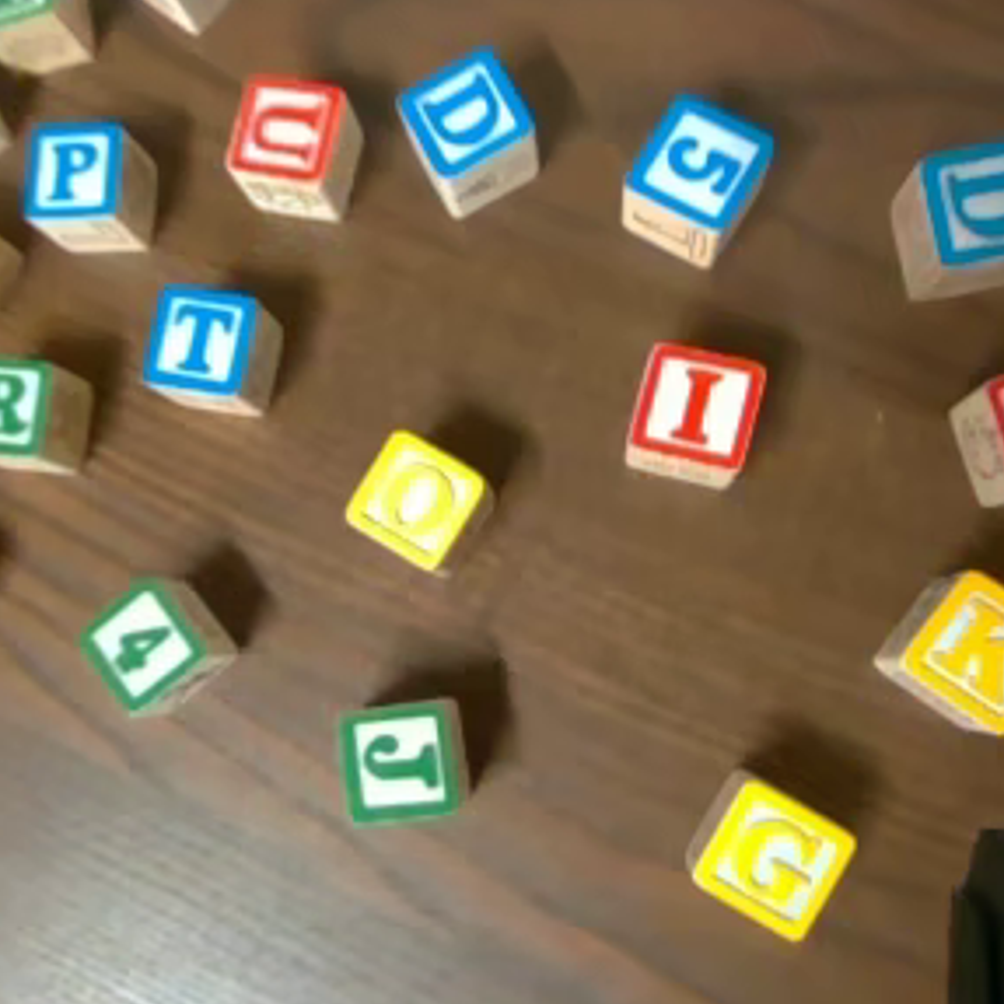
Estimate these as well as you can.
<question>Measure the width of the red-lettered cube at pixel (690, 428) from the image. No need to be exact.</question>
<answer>Approximately 30 millimetres.</answer>
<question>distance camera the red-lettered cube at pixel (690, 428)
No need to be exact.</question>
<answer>It's about 298 millimetres away.</answer>
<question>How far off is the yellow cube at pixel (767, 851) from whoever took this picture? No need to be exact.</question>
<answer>The yellow cube at pixel (767, 851) sits about 285 millimetres away.</answer>
